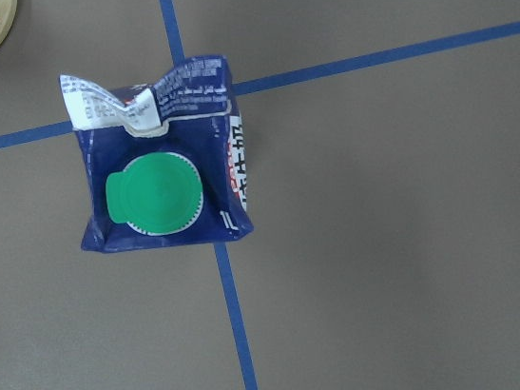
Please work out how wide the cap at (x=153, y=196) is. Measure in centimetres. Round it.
Around 4 centimetres

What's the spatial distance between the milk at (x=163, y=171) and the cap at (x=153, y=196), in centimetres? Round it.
Around 1 centimetre

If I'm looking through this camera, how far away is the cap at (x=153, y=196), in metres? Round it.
Around 0.17 metres

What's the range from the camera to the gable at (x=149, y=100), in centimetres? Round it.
Around 16 centimetres

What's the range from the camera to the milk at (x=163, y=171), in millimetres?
Around 169 millimetres

